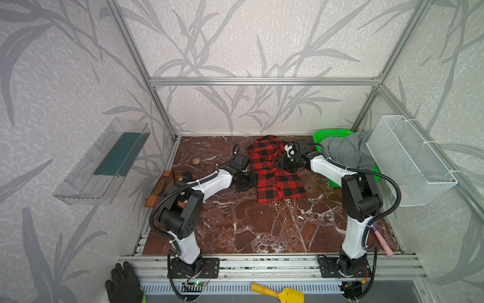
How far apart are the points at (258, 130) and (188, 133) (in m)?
0.49
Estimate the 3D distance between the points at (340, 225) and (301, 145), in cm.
42.8
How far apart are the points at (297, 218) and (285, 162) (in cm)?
27.7
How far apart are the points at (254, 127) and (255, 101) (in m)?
0.20
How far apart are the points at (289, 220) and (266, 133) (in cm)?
60.8
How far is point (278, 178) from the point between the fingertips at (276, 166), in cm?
6.5
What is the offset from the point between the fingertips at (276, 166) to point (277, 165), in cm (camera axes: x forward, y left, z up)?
-7.8, 0.8, 0.8
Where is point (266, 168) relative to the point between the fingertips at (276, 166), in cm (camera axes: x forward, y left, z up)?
6.0, 5.2, -1.5
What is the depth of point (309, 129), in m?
1.28
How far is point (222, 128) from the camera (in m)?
1.25
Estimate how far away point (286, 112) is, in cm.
116.6
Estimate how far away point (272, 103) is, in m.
1.11
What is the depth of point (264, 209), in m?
0.92
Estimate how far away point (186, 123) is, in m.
1.22
